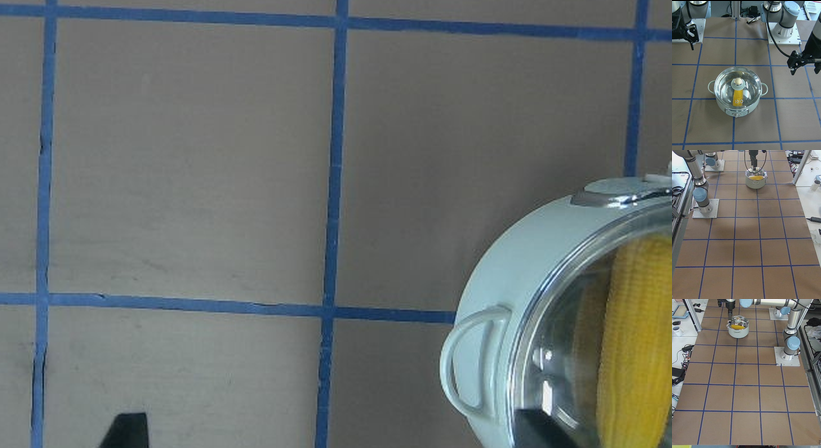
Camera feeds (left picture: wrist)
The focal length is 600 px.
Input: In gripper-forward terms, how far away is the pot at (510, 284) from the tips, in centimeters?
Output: About 23.5 centimeters
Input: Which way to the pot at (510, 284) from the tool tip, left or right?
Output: Right
